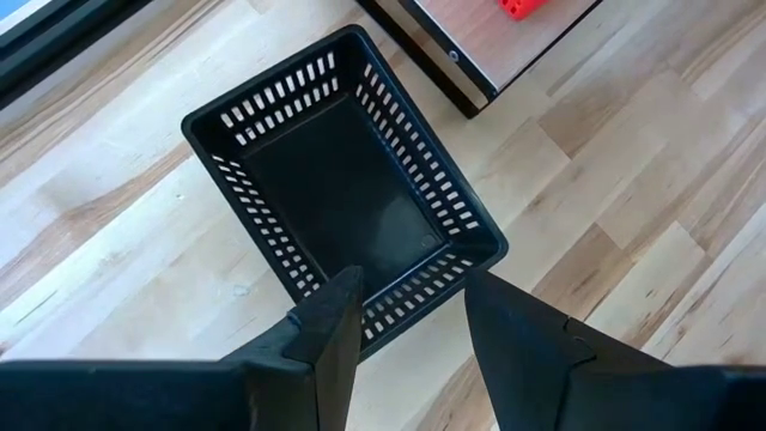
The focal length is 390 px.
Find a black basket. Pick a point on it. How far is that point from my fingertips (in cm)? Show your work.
Where the fingertips would meet: pixel (421, 287), depth ≈ 11.0 cm
Black basket: pixel (341, 180), depth ≈ 25.8 cm
Forward = object depth − fingertip depth = 25.8 − 11.0 = 14.8 cm
Right of the fingertips ≈ -3.9 cm
Down from the fingertips ≈ -4.5 cm
Total distance = √(forward² + right² + down²) = √(14.8² + (-3.9)² + (-4.5)²) = 16.0 cm
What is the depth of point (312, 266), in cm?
25.0
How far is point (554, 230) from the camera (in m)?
0.276
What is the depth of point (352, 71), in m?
0.241
